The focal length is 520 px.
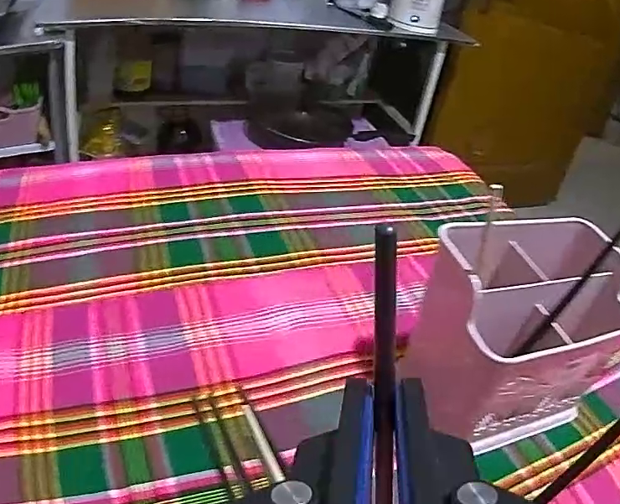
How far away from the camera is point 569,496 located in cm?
31.9

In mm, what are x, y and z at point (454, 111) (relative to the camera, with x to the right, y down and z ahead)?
(475, -473, 1636)

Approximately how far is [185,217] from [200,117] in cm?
116.3

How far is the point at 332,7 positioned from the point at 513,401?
138.0 centimetres

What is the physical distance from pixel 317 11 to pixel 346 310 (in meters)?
1.150

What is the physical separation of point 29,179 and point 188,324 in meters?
0.306

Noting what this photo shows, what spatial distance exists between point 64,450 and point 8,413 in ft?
0.177

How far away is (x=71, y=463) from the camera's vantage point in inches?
11.77

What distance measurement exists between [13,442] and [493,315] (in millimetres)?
344

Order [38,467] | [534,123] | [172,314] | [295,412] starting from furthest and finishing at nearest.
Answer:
[534,123], [172,314], [295,412], [38,467]

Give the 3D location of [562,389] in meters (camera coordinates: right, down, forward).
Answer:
(0.185, 0.103, 0.340)

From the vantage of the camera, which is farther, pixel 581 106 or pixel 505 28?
pixel 581 106

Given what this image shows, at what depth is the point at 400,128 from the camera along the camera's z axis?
160.5 cm

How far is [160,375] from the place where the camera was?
36.6 cm

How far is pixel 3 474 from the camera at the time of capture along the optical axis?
0.913 ft

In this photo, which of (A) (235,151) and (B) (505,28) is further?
(B) (505,28)

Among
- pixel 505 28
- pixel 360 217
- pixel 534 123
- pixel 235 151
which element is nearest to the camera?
pixel 360 217

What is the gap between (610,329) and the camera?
35.0cm

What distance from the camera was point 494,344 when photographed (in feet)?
1.146

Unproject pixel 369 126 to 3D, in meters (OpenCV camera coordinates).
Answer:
(0.195, -0.423, 1.694)

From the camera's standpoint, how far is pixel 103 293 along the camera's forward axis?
0.423 meters

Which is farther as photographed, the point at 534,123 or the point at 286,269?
the point at 534,123

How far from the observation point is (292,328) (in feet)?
1.391
